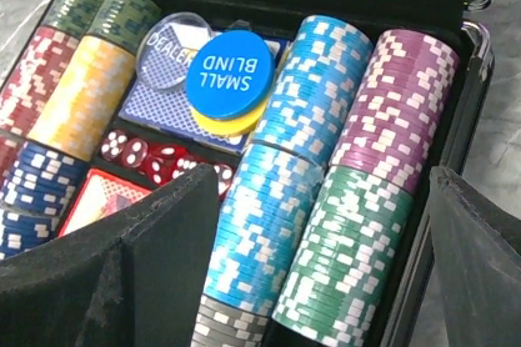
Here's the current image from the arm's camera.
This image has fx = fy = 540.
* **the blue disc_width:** 2 in
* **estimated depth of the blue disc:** 11 in
